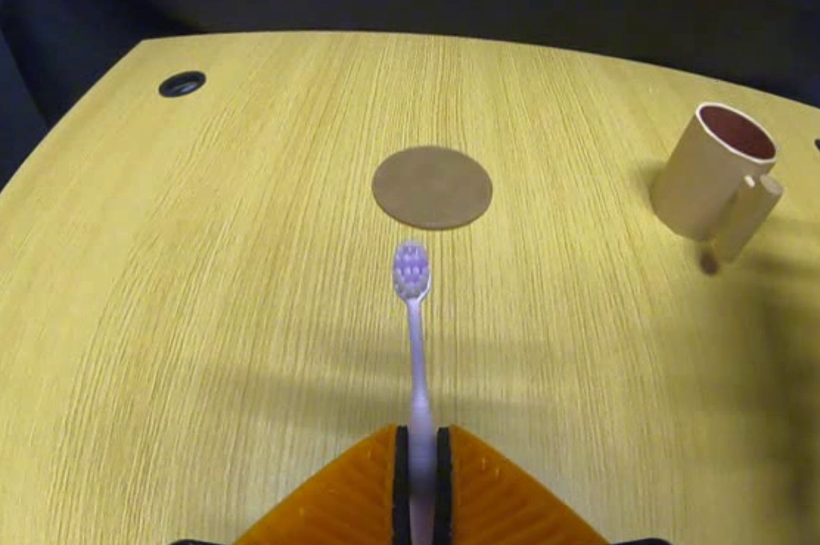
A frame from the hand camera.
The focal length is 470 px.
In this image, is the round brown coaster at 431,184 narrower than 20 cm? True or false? True.
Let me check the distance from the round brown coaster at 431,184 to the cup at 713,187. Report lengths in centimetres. Close to 20.4 cm.
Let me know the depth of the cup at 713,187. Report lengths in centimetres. 28.6 cm or so.
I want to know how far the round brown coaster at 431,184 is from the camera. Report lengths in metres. Around 0.332 m.
